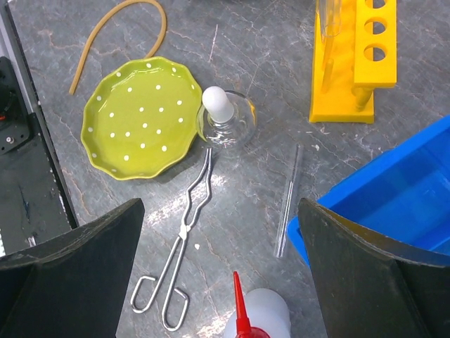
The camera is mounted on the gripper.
Q: If someone wants to set a spoon beside the thin loose tube on the side opposite the gripper, which side, right or left, in the camera's view should they use?
A: right
Q: Does the red-capped squeeze bottle located at 264,317 miss out on being the more distant of it and the thin loose tube from the lens?
A: yes
Q: If the items were listed from top to bottom as they appear in the image, would the white-capped flask come before the red-capped squeeze bottle located at 264,317?
A: yes
Q: In pixel coordinates with the origin at the top-left and y increasing downward, which has the larger y value: the red-capped squeeze bottle located at 264,317 or the thin loose tube?
A: the red-capped squeeze bottle
Q: Towing the thin loose tube and the red-capped squeeze bottle located at 264,317 away from the lens together, is the red-capped squeeze bottle located at 264,317 the trailing one?
A: yes
